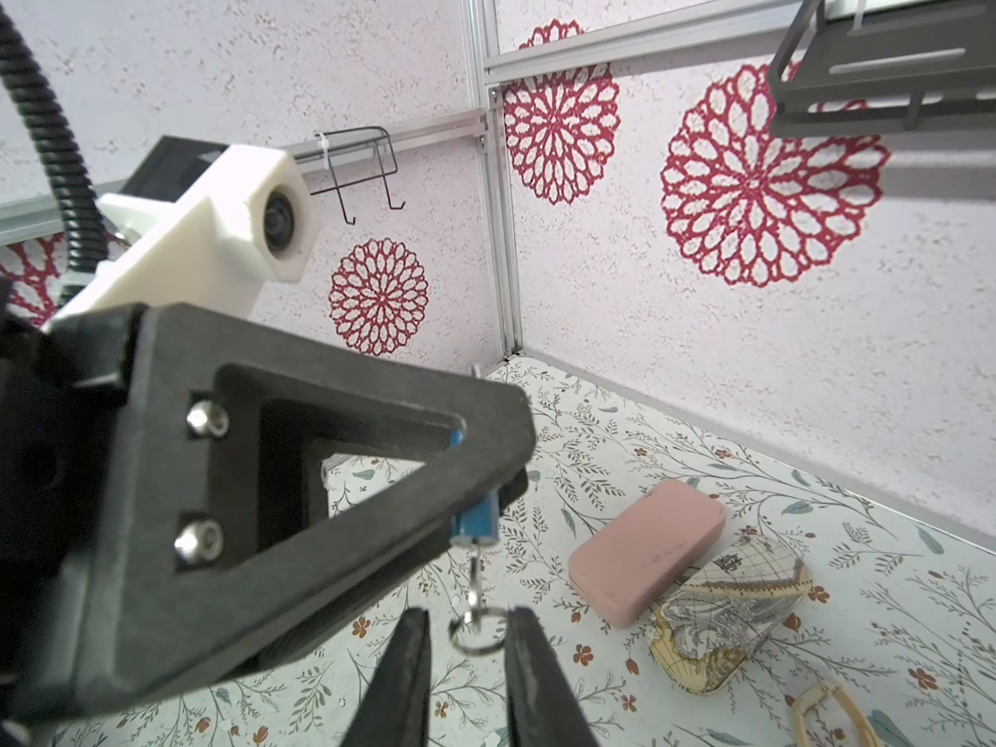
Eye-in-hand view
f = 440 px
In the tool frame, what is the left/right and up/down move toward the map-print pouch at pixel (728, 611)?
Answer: right: 20.8 centimeters and down: 22.1 centimeters
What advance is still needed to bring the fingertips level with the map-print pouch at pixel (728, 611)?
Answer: 17.0 centimeters
